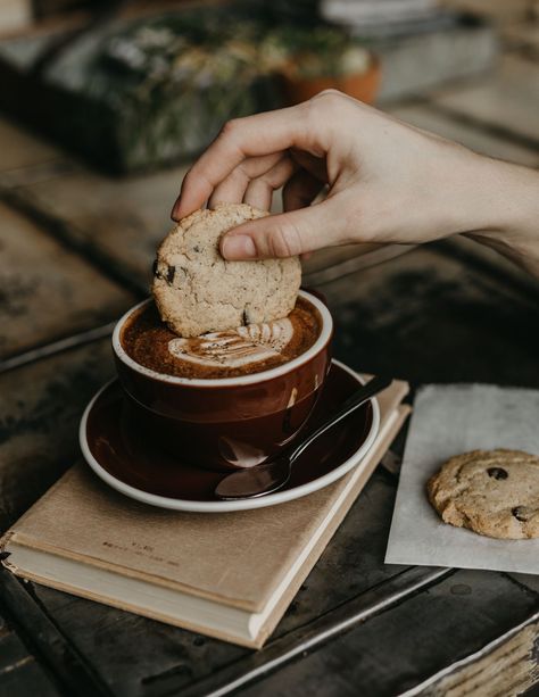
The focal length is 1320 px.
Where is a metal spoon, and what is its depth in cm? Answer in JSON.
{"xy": [285, 461], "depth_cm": 67.3}
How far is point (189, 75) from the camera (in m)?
1.278
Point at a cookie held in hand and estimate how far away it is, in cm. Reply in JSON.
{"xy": [217, 279], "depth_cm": 68.2}
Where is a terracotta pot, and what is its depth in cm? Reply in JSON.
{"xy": [329, 82], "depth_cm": 122.2}
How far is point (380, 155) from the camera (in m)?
0.724
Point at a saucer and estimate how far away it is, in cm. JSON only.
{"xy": [197, 483], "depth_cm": 67.0}
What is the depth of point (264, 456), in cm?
68.2
